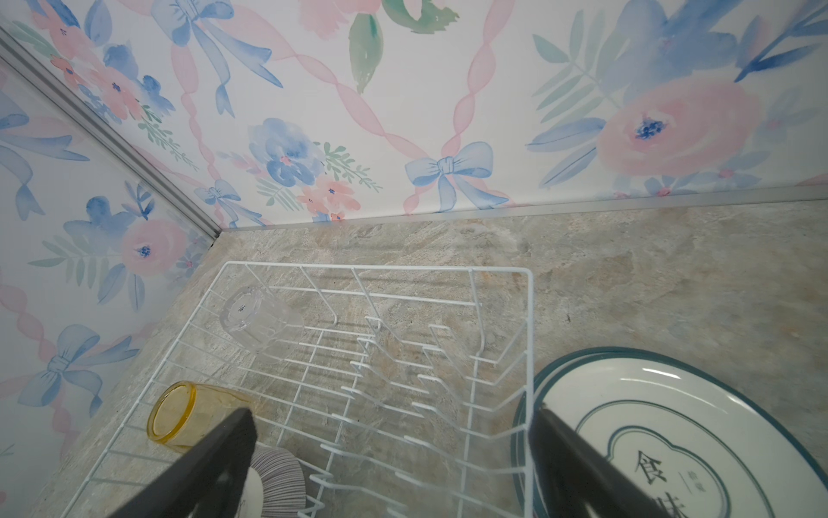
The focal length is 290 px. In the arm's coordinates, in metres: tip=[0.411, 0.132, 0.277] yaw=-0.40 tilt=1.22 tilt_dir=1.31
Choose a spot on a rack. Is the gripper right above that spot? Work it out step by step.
Rack: at (389, 398)
Where the gripper would land: (484, 497)
Offset right in the picture ≈ -0.098 m
Offset up in the picture ≈ 0.096 m
Picture right, in the arm's axes = (cos(yaw), sin(yaw)) = (cos(-0.40), sin(-0.40)) = (0.921, -0.389)
Picture up, in the arm's axes = (-sin(yaw), cos(yaw)) = (0.389, 0.921)
Move = offset right × picture right + offset up × picture up = -0.098 × (0.921, -0.389) + 0.096 × (0.389, 0.921) = (-0.053, 0.127) m
Target = tip + move = (0.411, 0.132) + (-0.053, 0.127) = (0.358, 0.259) m
Distance to move = √((-0.053)² + 0.127²) = 0.138 m
Lined up (within 0.02 m)? 0.138 ≥ 0.02, so no
